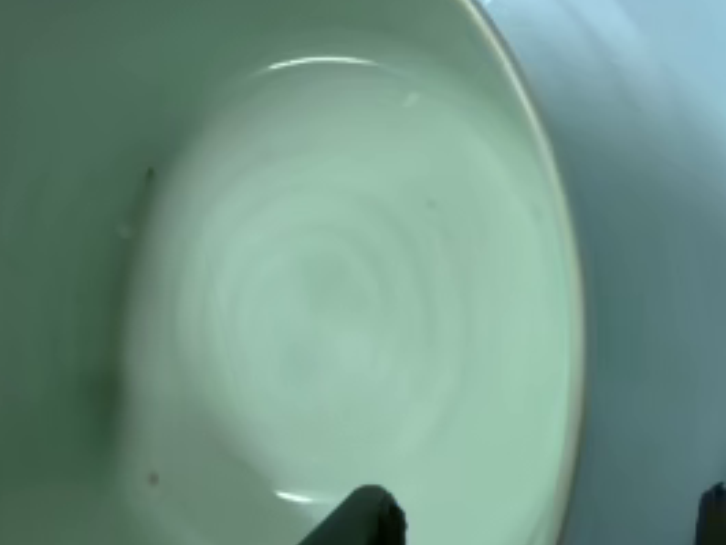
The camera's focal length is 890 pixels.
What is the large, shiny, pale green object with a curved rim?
An empty bowl
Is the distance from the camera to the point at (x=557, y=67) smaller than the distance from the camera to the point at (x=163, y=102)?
yes
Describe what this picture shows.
A close view from above looks into a pale green bowl on a bluish-grey surface, with two dark gripper tips at the bottom edge.
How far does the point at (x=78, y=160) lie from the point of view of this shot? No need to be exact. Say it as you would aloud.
sixteen centimetres
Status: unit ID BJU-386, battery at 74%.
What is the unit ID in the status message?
The unit ID is BJU-386.
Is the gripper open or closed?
The gripper is open, with its two dark fingertips far apart.
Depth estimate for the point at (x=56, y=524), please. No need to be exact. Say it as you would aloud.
sixteen centimetres
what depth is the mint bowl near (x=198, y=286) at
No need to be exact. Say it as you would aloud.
sixteen centimetres
